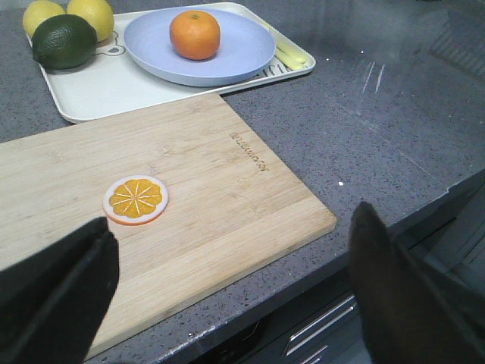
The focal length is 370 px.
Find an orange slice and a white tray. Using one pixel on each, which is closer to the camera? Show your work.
Orange slice: pixel (135, 200), depth ≈ 33.8 cm
White tray: pixel (108, 86), depth ≈ 48.9 cm
Depths: 33.8 < 48.9
Answer: orange slice
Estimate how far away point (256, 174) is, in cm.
38.3
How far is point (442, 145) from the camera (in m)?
0.464
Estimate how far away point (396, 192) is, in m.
0.401
